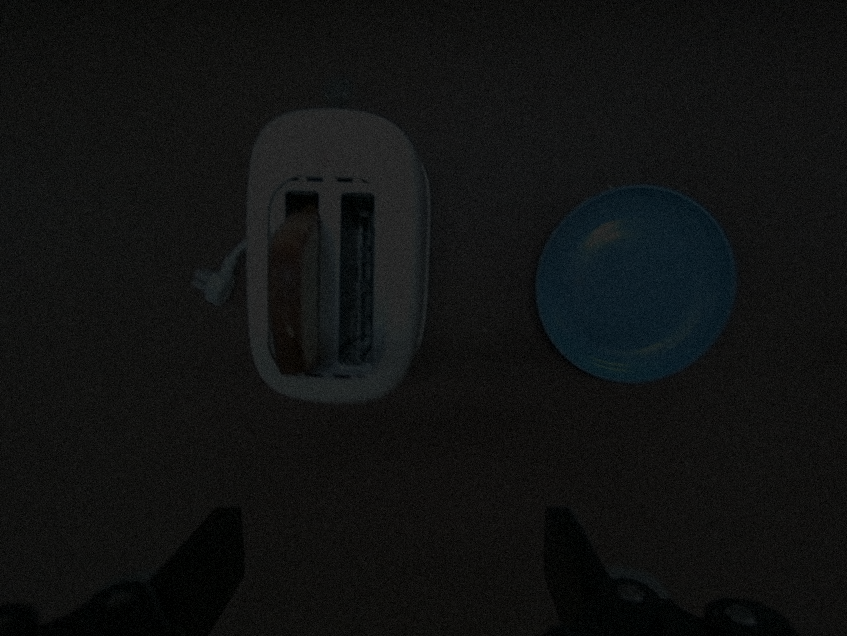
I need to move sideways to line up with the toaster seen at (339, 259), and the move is 6 centimeters left.
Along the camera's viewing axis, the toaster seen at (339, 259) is 39 centimeters out.
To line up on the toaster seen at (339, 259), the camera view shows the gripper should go up.
